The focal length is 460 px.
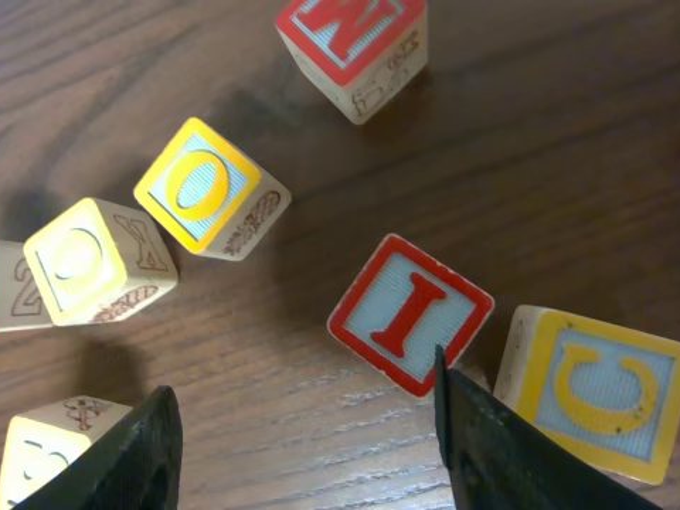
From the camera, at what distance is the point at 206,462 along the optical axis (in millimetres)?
148

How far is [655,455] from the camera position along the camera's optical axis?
0.10 m

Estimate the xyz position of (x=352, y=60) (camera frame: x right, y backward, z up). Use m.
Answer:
(0.003, -0.120, 0.051)

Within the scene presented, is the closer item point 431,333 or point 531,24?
point 431,333

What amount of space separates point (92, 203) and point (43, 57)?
0.09 metres

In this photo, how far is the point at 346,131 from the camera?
15.0 centimetres

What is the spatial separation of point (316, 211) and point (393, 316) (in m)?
0.05

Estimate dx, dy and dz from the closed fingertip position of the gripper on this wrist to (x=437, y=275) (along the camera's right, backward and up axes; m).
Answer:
(0.032, -0.016, 0.030)

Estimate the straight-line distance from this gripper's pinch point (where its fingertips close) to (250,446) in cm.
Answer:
6.1

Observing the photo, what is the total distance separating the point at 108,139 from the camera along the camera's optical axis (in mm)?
166

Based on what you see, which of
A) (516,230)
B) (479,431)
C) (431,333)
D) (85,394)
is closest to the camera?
(479,431)

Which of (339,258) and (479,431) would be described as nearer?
(479,431)

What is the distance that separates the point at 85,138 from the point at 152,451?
0.454 feet

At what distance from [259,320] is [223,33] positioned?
0.339 ft

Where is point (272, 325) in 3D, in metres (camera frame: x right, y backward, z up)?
(-0.022, -0.148, -0.023)

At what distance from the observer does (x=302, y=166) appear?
151 mm

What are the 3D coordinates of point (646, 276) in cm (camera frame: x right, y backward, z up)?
(8.2, -13.1, -0.6)

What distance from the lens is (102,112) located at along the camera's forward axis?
168mm

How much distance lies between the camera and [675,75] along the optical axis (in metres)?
0.14

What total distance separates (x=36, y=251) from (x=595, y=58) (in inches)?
6.91

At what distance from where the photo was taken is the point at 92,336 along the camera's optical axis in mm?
160

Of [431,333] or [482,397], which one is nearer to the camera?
[482,397]

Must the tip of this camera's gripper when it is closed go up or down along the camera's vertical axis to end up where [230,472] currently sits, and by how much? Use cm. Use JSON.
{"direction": "down", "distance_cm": 3.6}

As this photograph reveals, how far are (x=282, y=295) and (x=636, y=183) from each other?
0.11 m

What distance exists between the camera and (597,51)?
0.455 ft

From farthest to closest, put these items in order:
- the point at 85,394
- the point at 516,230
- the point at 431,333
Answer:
1. the point at 85,394
2. the point at 516,230
3. the point at 431,333

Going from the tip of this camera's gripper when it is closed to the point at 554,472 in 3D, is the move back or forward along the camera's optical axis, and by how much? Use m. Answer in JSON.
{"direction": "back", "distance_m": 0.033}
